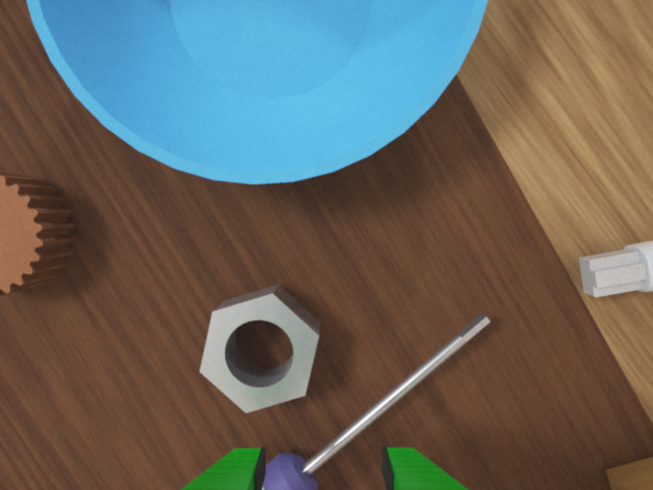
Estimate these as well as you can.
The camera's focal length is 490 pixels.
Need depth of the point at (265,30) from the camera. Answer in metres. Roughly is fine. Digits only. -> 0.15
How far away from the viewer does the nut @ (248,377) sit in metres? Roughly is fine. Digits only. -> 0.15
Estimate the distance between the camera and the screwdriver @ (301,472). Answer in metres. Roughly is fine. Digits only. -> 0.15
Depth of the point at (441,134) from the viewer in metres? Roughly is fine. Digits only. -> 0.15
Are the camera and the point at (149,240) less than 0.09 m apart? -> no
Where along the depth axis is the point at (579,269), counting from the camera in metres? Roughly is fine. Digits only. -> 0.16
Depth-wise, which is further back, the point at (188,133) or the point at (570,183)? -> point at (570,183)
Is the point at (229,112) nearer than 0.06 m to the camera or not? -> no
